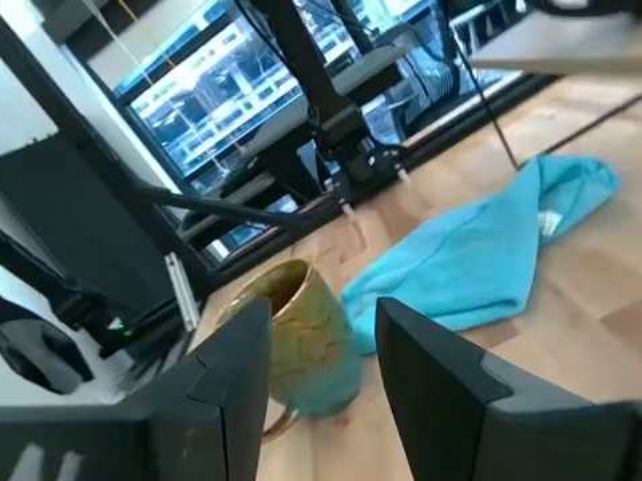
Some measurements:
Suppose the teal cloth located at <456, 271> gets nudged to the right in the picture; would it end up more centred?
no
If I add a logo on one half, which half makes it overlap the part of the teal cloth located at <456, 271>, left or right?
right
